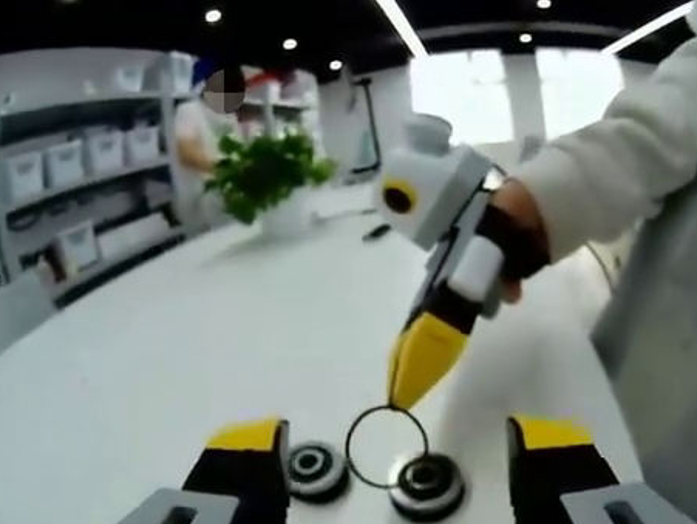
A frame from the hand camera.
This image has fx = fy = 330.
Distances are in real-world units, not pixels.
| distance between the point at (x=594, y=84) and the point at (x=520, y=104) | 140.0 cm |
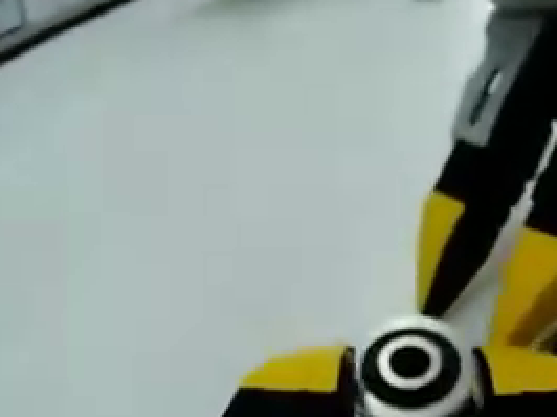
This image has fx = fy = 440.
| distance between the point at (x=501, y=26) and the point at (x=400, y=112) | 14.3 cm |
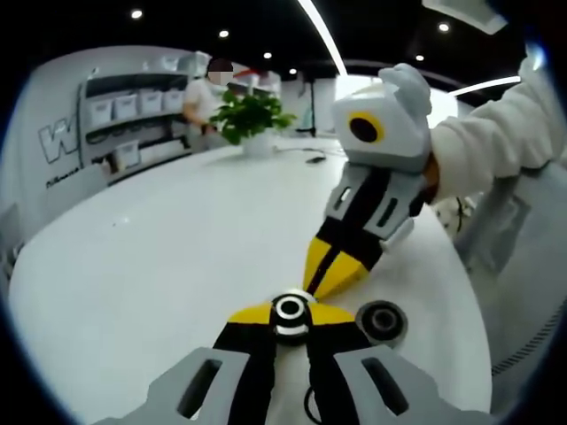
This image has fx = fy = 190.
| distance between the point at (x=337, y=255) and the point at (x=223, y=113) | 74.0 cm |
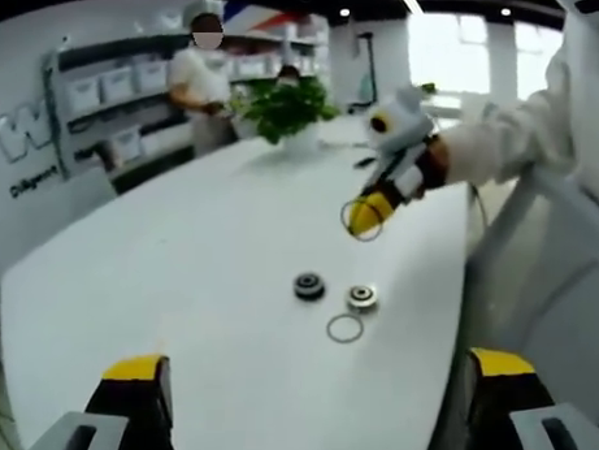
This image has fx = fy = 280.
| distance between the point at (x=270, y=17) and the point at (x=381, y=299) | 454.3 cm |
